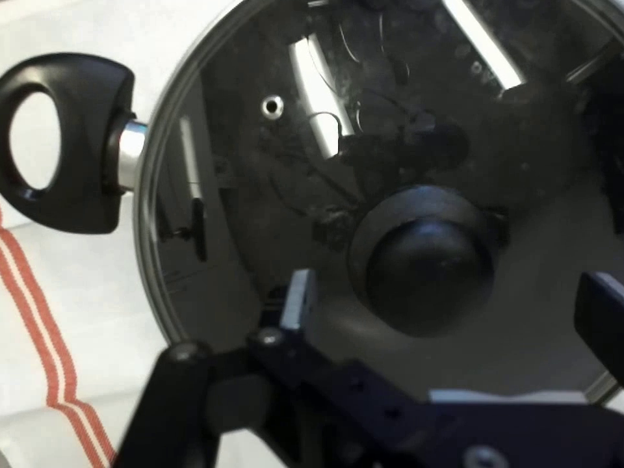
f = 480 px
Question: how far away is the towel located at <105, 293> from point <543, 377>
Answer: Approximately 11.6 inches.

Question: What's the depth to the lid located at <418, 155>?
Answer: Depth: 7.3 inches.

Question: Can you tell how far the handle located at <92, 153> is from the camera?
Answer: It's 8.7 inches away.

